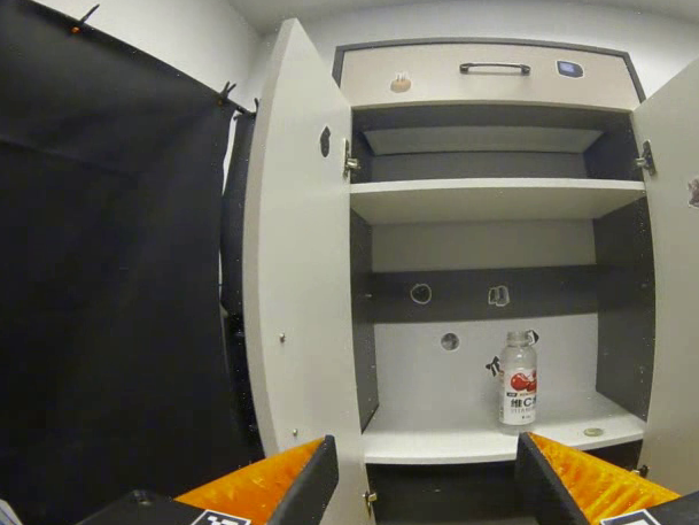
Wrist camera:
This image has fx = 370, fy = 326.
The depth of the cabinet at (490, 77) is 478 millimeters.
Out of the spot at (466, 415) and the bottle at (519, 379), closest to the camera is the bottle at (519, 379).
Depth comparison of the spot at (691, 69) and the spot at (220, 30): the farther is the spot at (220, 30).
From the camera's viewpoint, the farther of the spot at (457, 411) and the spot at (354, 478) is the spot at (457, 411).
